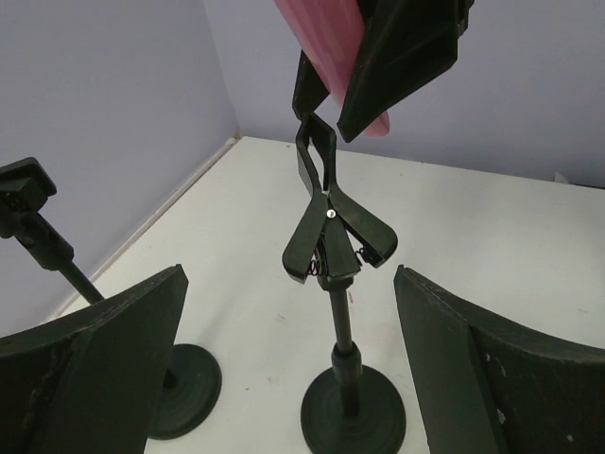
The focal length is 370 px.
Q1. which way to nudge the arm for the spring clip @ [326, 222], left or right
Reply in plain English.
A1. The spring clip @ [326, 222] is positioned to the gripper's right.

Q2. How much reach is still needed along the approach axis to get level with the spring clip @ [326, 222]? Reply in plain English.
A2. Ignoring sideways offset, the spring clip @ [326, 222] is ahead of the fingertips along the tool axis by 0.029 metres.

